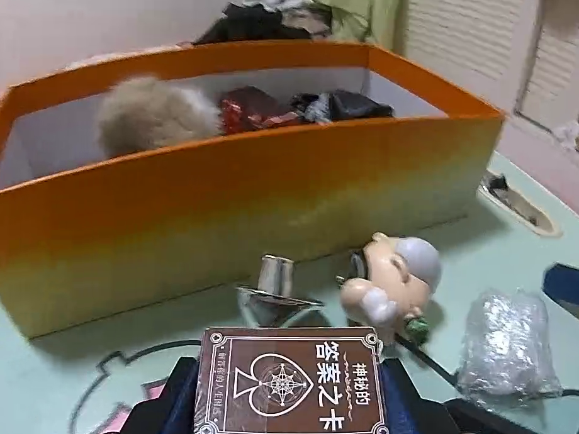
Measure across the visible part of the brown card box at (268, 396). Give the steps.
True size ≈ 5.3 cm
Opposite edges: (196, 396), (382, 396)
Apparent size = 382 − 196 = 186 px
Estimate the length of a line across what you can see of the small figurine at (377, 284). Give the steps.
True size ≈ 3.2 cm
Opposite edges: (347, 278), (430, 297)
Apparent size = √((430 − 347)² + (297 − 278)²) = 85 px
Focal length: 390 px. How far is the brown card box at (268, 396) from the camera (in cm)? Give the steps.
Distance = focal length × true size ÷ apparent size = 390 × 5.3 ÷ 186 = 11.1 cm
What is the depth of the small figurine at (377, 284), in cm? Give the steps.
Distance = focal length × true size ÷ apparent size = 390 × 3.2 ÷ 85 = 14.7 cm
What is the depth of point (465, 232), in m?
0.20
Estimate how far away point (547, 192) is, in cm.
25.4
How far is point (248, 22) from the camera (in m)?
1.09
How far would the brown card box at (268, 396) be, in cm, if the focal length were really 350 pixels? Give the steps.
Distance = focal length × true size ÷ apparent size = 350 × 5.3 ÷ 186 = 10.0 cm
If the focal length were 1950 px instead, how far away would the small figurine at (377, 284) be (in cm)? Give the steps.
Distance = focal length × true size ÷ apparent size = 1950 × 3.2 ÷ 85 = 73.4 cm
